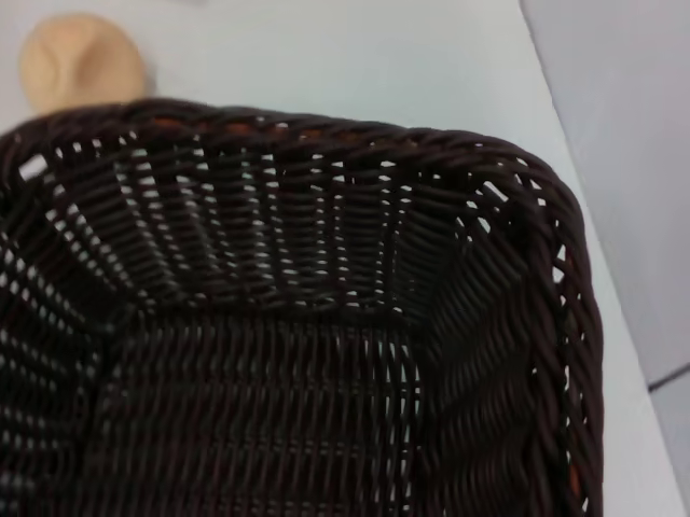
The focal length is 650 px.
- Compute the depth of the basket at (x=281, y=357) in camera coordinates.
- 0.369 m
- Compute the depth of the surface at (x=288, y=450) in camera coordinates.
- 0.346 m
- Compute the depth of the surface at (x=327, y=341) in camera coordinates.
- 0.377 m
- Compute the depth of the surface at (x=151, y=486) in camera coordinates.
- 0.332 m
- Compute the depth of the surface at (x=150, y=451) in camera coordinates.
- 0.339 m
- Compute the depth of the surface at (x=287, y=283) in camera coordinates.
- 0.366 m
